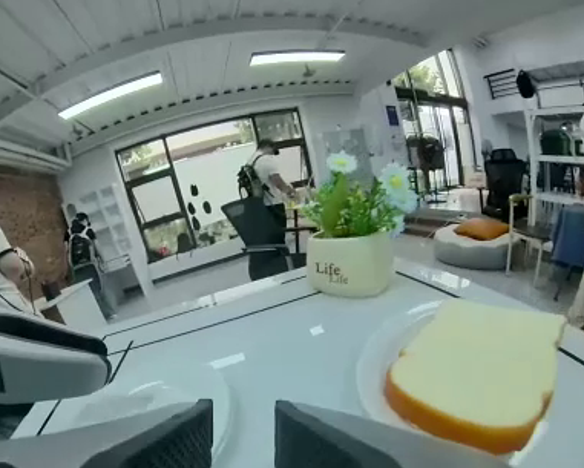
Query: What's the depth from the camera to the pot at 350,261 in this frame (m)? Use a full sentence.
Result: From the lens, the pot at 350,261 is about 0.29 metres away.
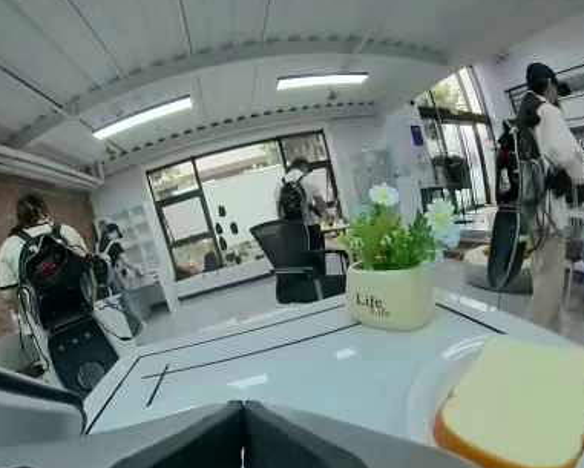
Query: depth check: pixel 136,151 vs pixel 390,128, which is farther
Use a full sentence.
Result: Between pixel 136,151 and pixel 390,128, the object deeper in the scene is pixel 390,128.
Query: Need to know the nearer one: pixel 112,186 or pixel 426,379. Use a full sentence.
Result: Comparing pixel 112,186 with pixel 426,379, the nearer to the camera is pixel 426,379.
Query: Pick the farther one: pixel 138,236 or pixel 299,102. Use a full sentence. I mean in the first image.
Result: Of pixel 138,236 and pixel 299,102, the camera is farther from pixel 299,102.
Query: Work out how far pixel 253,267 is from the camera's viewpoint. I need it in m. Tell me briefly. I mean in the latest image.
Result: The depth at pixel 253,267 is 4.22 metres.
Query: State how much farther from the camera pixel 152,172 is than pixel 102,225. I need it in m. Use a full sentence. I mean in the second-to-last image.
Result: Behind pixel 102,225, at a greater camera distance, sits pixel 152,172, by 0.70 metres.
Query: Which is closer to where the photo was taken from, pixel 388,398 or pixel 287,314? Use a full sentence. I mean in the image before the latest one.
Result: Between pixel 388,398 and pixel 287,314, the one more in the foreground is pixel 388,398.
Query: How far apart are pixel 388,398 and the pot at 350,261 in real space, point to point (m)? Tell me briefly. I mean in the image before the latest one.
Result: From pixel 388,398 to the pot at 350,261 it is 0.18 metres.
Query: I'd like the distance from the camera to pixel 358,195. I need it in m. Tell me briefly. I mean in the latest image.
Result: The range from the camera to pixel 358,195 is 4.10 metres.
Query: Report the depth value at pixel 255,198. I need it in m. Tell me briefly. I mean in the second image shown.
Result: The depth of pixel 255,198 is 4.36 metres.
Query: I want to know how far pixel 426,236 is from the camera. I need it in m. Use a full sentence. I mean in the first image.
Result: The estimated depth of pixel 426,236 from the camera is 3.24 metres.
